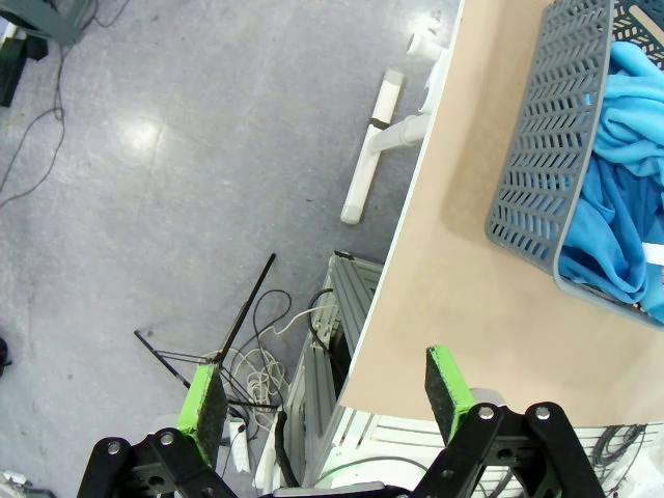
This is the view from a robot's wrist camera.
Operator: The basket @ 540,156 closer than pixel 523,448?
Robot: nope
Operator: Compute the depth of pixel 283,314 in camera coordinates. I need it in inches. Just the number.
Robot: 50.1
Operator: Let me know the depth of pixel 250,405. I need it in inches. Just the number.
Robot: 50.1
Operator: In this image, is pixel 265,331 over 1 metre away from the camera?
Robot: yep
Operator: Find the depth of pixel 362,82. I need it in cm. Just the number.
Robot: 112.0
